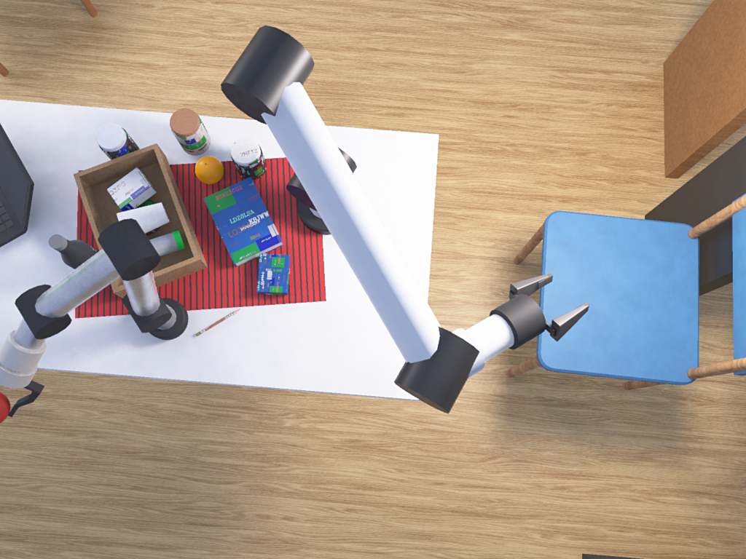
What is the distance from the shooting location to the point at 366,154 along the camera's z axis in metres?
1.666

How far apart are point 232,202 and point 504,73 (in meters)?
1.310

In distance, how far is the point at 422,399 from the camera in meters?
1.183

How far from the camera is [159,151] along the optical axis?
158.8cm

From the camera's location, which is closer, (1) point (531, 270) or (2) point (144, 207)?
(2) point (144, 207)

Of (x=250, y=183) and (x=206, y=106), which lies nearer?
(x=250, y=183)

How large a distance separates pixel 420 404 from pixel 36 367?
121.6 cm

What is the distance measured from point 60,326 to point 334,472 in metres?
1.123

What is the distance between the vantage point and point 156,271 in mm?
1594

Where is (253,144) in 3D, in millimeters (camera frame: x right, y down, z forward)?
(-272, -306, 1561)

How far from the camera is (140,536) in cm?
212.3

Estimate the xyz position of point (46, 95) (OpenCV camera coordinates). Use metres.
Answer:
(-1.158, -0.653, 2.444)

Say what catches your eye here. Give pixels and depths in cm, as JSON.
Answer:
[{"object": "jar", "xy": [115, 141], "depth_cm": 154.7}, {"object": "pencil", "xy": [217, 322], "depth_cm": 156.6}]

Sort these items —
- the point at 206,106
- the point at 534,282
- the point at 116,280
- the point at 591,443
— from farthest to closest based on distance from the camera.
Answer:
1. the point at 206,106
2. the point at 591,443
3. the point at 116,280
4. the point at 534,282

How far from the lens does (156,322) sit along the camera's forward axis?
1.412 meters

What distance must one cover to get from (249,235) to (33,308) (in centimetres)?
49.8

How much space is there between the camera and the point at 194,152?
163.8 cm

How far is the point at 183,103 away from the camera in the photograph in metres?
2.441
